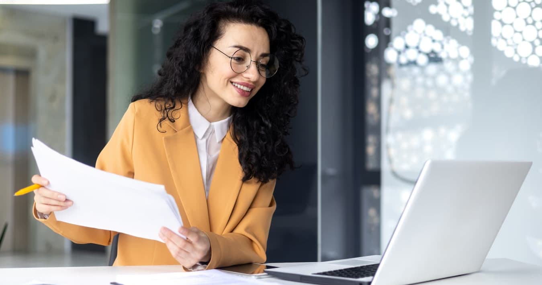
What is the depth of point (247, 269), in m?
1.34
